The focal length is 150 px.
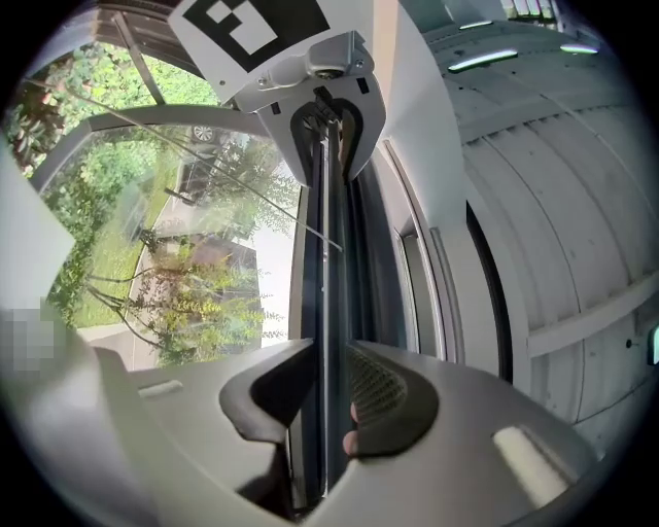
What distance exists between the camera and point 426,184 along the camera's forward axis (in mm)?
465

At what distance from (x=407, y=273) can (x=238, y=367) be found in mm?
784

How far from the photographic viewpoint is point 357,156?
0.131 metres

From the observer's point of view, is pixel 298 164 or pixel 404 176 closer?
pixel 298 164

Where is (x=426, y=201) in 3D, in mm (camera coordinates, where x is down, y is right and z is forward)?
(-249, 387, 538)

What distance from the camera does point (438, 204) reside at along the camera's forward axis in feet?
1.797

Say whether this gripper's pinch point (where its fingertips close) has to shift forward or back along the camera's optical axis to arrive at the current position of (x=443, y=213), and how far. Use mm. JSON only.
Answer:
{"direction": "forward", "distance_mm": 489}

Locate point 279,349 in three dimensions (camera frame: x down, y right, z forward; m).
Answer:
(0.054, -0.031, 0.088)

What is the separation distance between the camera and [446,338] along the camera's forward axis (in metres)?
0.181

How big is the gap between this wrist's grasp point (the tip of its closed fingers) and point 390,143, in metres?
0.478

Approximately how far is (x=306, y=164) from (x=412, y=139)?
1.287 ft

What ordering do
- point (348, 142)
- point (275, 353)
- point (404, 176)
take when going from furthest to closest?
1. point (404, 176)
2. point (348, 142)
3. point (275, 353)

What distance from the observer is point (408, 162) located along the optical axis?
1.295 feet

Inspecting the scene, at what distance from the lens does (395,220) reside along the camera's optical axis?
0.666m

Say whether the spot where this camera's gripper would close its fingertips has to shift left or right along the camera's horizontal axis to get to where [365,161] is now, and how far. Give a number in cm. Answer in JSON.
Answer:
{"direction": "right", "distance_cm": 4.2}

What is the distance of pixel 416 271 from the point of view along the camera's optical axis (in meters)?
0.705

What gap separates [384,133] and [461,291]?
68.8 cm

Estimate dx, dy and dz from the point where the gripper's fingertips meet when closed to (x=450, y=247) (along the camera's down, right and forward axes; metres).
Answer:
(-0.132, 0.601, 0.546)

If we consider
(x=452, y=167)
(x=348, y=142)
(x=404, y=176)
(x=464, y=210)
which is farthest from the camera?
(x=464, y=210)

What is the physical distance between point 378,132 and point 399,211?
0.571 m

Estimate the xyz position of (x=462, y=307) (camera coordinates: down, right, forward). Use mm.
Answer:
(191, 581, 544)

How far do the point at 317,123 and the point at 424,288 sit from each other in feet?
2.434

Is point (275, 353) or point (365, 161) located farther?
point (365, 161)

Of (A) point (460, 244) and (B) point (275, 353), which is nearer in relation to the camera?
(B) point (275, 353)

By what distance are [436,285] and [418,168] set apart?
1.340 feet

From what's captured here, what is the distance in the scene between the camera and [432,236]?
69.0 cm

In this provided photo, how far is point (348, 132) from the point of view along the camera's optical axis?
124 millimetres
